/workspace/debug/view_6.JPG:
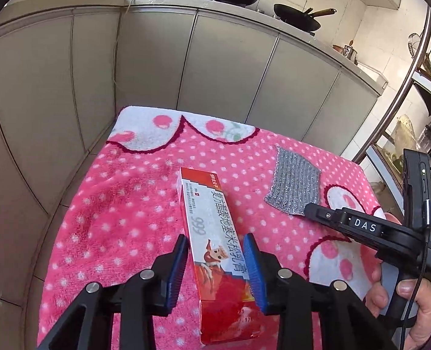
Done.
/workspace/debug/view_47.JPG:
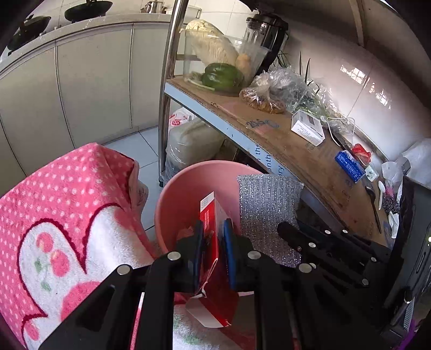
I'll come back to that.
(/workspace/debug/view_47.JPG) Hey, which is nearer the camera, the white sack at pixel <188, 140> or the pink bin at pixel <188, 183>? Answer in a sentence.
The pink bin is nearer.

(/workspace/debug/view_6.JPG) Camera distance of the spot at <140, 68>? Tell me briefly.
Roughly 81.0 cm from the viewpoint.

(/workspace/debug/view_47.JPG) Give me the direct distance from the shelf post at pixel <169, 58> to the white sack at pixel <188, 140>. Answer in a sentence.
It comes to 26.5 cm.

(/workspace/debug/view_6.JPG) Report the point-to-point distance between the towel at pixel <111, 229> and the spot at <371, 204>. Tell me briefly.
Roughly 43.8 cm.

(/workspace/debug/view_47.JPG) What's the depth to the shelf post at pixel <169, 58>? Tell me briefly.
Approximately 36.7 cm.

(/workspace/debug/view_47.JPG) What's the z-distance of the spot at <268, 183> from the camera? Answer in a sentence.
Its depth is about 19.8 cm.

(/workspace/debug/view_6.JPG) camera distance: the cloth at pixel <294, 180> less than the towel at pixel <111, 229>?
No

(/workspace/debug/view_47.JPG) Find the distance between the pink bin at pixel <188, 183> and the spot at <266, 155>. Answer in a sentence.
The distance is about 14.8 cm.

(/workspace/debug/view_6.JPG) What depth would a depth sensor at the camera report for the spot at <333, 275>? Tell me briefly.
About 16.8 cm.

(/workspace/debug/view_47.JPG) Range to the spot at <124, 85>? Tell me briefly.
Depth: 68.9 cm.

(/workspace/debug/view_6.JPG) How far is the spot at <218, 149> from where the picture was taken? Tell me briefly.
26.4 cm from the camera.

